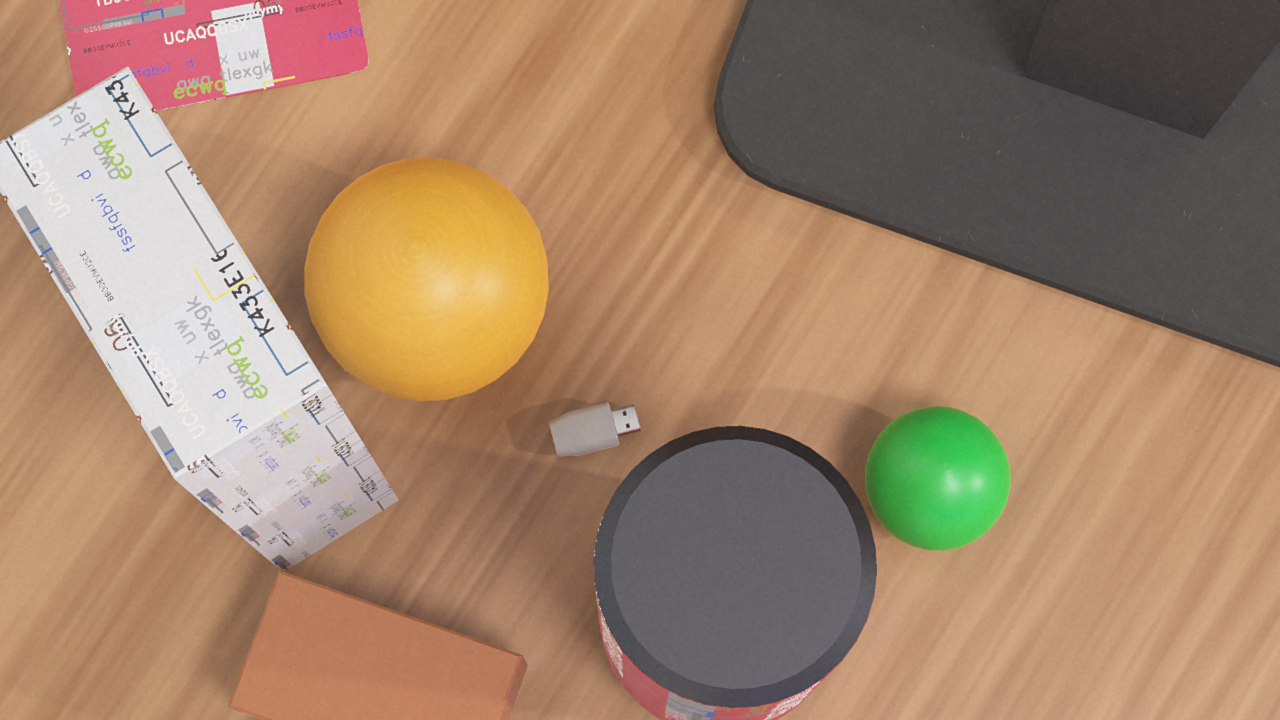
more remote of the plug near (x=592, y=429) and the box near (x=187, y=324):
The plug
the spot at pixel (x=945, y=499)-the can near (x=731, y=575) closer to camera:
The can near (x=731, y=575)
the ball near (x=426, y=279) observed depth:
0.636 metres
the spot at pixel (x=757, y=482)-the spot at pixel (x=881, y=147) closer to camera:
The spot at pixel (x=757, y=482)
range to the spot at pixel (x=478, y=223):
0.644 metres
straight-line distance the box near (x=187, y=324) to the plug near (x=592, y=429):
0.181 metres
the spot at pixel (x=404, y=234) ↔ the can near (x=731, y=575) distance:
0.138 metres
